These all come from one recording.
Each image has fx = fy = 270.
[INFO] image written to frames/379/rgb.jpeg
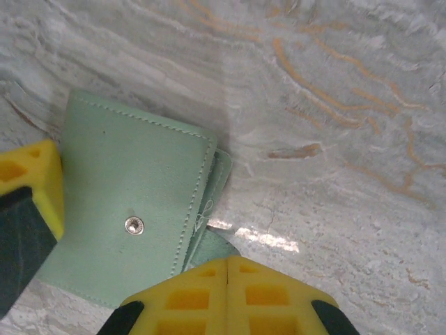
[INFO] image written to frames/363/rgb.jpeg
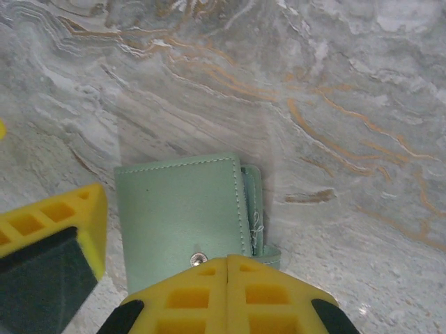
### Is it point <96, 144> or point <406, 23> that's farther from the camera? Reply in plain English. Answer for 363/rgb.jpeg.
Probably point <96, 144>.

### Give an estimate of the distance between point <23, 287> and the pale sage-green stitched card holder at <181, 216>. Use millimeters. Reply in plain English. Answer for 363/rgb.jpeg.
I'd say 73 millimetres.

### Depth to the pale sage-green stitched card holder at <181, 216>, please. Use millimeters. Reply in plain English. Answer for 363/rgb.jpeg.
Roughly 144 millimetres from the viewpoint.

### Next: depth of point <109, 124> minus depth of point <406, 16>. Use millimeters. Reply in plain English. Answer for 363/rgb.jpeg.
I'd say 43 millimetres.

